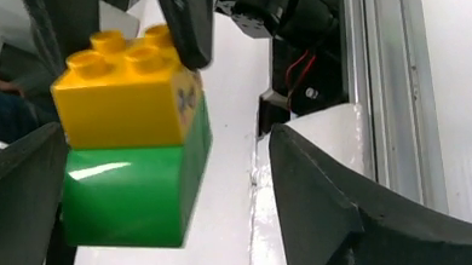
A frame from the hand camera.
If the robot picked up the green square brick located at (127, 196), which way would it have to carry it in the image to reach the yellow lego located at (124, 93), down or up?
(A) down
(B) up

B

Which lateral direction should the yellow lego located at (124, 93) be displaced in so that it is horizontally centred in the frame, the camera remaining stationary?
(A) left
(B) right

B

